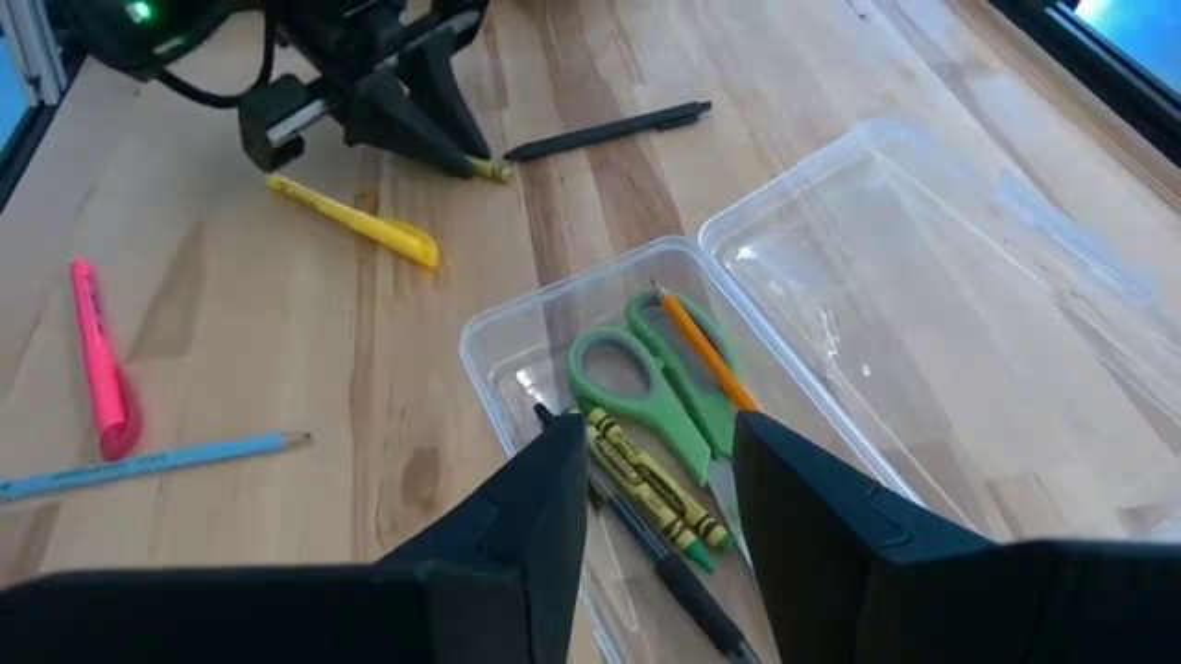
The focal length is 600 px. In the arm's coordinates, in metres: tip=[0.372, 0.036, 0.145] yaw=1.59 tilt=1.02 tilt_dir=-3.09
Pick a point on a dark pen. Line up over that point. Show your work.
Dark pen: pixel (674, 572)
Where the gripper would land: (651, 629)
Error right in the image ≈ 0.009 m
Error up in the image ≈ 0.019 m
Image right, in the arm's axes = (cos(yaw), sin(yaw)) = (cos(1.59), sin(1.59)) = (-0.019, 1.000)
Image up, in the arm's axes = (-sin(yaw), cos(yaw)) = (-1.000, -0.019)
Move = error right * image right + error up * image up = 0.009 * (-0.019, 1.000) + 0.019 * (-1.000, -0.019) = (-0.019, 0.009) m
Target = tip + move = (0.372, 0.036) + (-0.019, 0.009) = (0.353, 0.045) m
Distance to move = sqrt((-0.019)^2 + 0.009^2) = 0.021 m
Lined up already (within 0.02 m)? 0.021 >= 0.02, so no
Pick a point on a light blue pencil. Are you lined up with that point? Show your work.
Light blue pencil: pixel (207, 452)
Where the gripper would land: (651, 629)
Error right in the image ≈ -0.199 m
Error up in the image ≈ 0.074 m
Image right, in the arm's axes = (cos(yaw), sin(yaw)) = (cos(1.59), sin(1.59)) = (-0.019, 1.000)
Image up, in the arm's axes = (-sin(yaw), cos(yaw)) = (-1.000, -0.019)
Move = error right * image right + error up * image up = -0.199 * (-0.019, 1.000) + 0.074 * (-1.000, -0.019) = (-0.070, -0.200) m
Target = tip + move = (0.372, 0.036) + (-0.070, -0.200) = (0.302, -0.164) m
Distance to move = sqrt((-0.070)^2 + (-0.200)^2) = 0.212 m
Lined up (within 0.02 m)? 0.212 >= 0.02, so no
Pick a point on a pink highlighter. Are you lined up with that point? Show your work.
Pink highlighter: pixel (113, 397)
Where the gripper would land: (651, 629)
Error right in the image ≈ -0.248 m
Error up in the image ≈ 0.098 m
Image right, in the arm's axes = (cos(yaw), sin(yaw)) = (cos(1.59), sin(1.59)) = (-0.019, 1.000)
Image up, in the arm's axes = (-sin(yaw), cos(yaw)) = (-1.000, -0.019)
Move = error right * image right + error up * image up = -0.248 * (-0.019, 1.000) + 0.098 * (-1.000, -0.019) = (-0.093, -0.250) m
Target = tip + move = (0.372, 0.036) + (-0.093, -0.250) = (0.279, -0.214) m
Distance to move = sqrt((-0.093)^2 + (-0.250)^2) = 0.267 m
Lined up (within 0.02 m)? 0.267 >= 0.02, so no
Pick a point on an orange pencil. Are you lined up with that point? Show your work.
Orange pencil: pixel (670, 303)
Where the gripper would land: (651, 629)
Error right in the image ≈ 0.018 m
Error up in the image ≈ 0.151 m
Image right, in the arm's axes = (cos(yaw), sin(yaw)) = (cos(1.59), sin(1.59)) = (-0.019, 1.000)
Image up, in the arm's axes = (-sin(yaw), cos(yaw)) = (-1.000, -0.019)
Move = error right * image right + error up * image up = 0.018 * (-0.019, 1.000) + 0.151 * (-1.000, -0.019) = (-0.151, 0.015) m
Target = tip + move = (0.372, 0.036) + (-0.151, 0.015) = (0.221, 0.051) m
Distance to move = sqrt((-0.151)^2 + 0.015^2) = 0.152 m
Lined up (within 0.02 m)? 0.152 >= 0.02, so no
